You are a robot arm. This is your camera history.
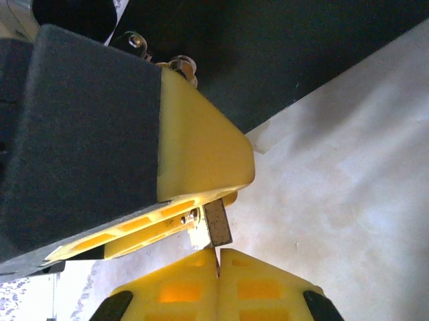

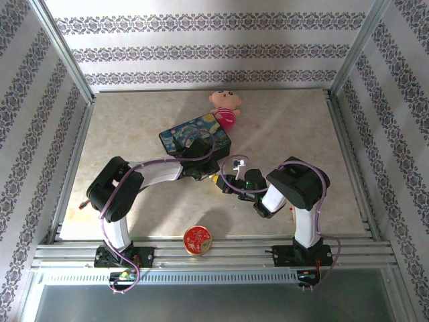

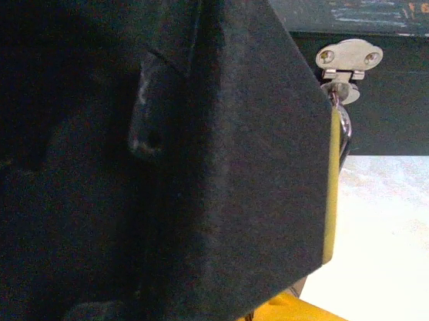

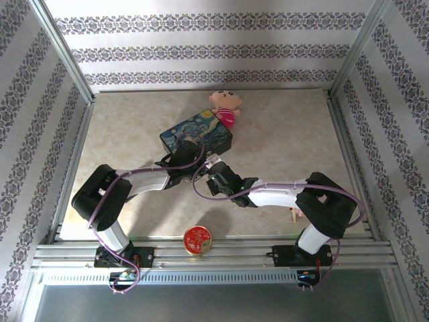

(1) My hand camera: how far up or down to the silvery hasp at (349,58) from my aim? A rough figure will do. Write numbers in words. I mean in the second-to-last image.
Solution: Up: seven centimetres
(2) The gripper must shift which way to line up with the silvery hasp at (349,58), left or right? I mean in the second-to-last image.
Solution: Right
